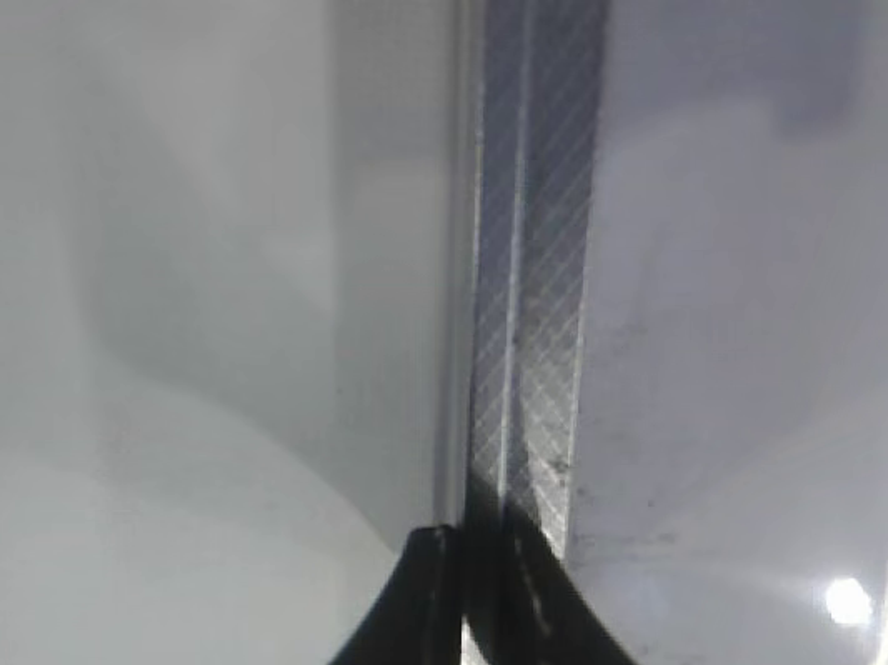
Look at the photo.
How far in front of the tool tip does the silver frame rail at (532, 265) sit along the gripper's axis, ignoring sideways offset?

Approximately 1.2 centimeters.

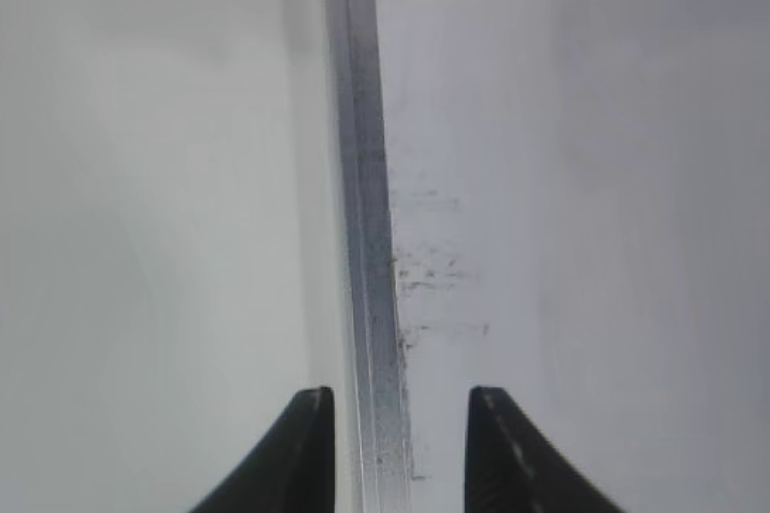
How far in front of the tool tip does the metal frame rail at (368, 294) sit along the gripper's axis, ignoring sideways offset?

Approximately 13.4 centimeters.

